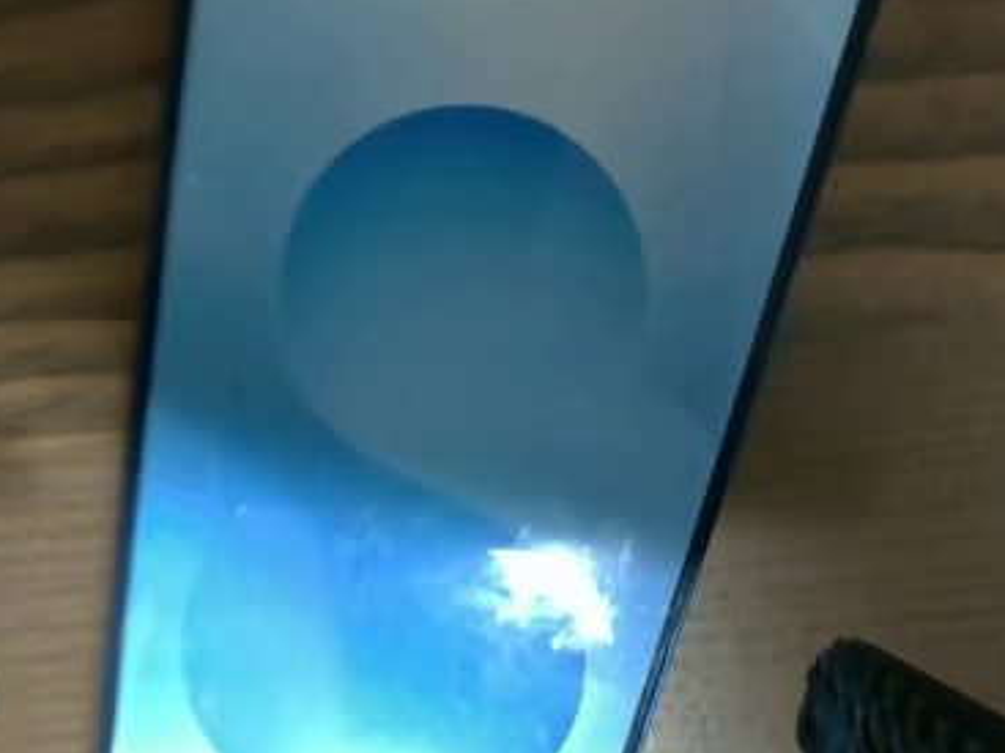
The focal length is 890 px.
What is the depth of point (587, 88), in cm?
10.4
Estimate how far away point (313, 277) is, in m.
0.111
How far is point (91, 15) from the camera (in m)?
0.109
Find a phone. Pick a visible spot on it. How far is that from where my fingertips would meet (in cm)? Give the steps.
Where the fingertips would meet: pixel (376, 691), depth ≈ 9.5 cm
Phone: pixel (516, 83), depth ≈ 10.4 cm
Forward = object depth − fingertip depth = 10.4 − 9.5 = 0.9 cm
Right of the fingertips ≈ 1.6 cm
Down from the fingertips ≈ -6.8 cm
Total distance = √(forward² + right² + down²) = √(0.9² + 1.6² + (-6.8)²) = 7.0 cm
